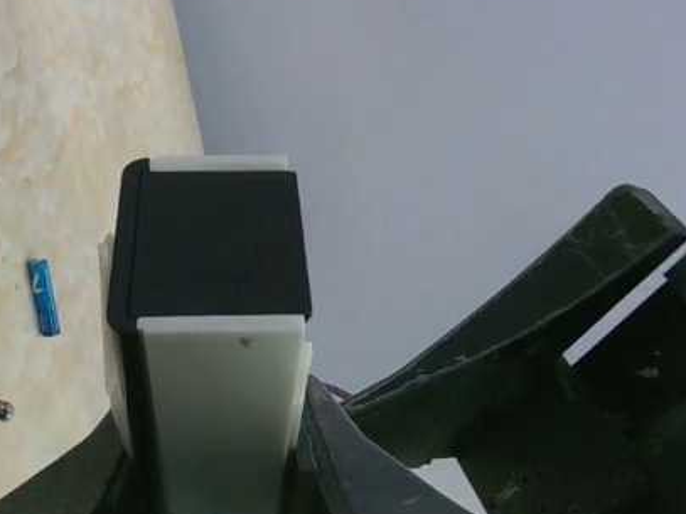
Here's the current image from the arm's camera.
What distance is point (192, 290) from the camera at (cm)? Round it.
8

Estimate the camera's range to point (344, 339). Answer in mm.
864

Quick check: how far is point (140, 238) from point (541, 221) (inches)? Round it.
29

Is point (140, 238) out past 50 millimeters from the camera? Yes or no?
yes

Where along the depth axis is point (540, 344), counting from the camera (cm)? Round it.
20

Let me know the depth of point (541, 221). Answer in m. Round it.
0.77

